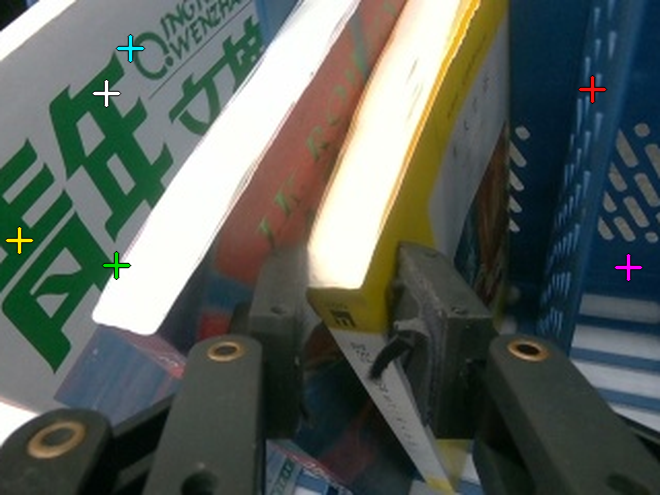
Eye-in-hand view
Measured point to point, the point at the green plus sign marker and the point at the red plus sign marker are 163 mm apart.
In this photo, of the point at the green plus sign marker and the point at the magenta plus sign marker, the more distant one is the point at the magenta plus sign marker.
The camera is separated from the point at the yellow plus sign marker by 122 mm.
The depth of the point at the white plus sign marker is 141 mm.
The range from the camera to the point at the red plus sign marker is 140 mm.
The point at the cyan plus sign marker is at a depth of 146 mm.
